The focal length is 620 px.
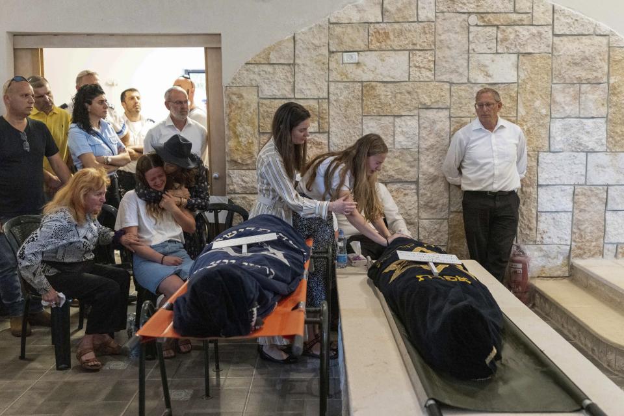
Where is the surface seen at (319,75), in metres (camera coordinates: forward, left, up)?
(4.51, -0.05, 0.97)

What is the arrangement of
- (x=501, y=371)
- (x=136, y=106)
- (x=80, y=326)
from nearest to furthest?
(x=501, y=371), (x=80, y=326), (x=136, y=106)

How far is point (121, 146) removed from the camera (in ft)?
14.4

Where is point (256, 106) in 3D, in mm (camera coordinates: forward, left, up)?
(4520, 407, 745)

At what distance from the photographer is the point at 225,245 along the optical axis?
8.59 feet

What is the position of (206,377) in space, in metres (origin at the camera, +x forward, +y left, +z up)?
(2.94, 0.50, -0.81)

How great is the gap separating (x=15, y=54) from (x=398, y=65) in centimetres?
284

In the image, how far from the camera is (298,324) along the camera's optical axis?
215 centimetres

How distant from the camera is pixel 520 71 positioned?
177 inches

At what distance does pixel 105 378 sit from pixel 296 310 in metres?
1.44

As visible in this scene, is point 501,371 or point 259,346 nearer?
point 501,371

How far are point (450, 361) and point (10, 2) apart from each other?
13.3ft

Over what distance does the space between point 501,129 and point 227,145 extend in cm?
198

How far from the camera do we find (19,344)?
3693mm

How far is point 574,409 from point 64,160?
366 cm

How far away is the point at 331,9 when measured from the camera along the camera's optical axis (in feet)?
14.7

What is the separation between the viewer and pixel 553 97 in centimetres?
452

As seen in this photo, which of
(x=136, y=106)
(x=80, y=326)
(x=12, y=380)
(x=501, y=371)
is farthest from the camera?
(x=136, y=106)

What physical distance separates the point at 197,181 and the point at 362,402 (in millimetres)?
2130

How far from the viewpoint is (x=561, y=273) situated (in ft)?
15.4

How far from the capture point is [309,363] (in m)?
3.34

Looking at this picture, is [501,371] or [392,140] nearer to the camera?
[501,371]

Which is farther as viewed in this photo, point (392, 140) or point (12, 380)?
point (392, 140)
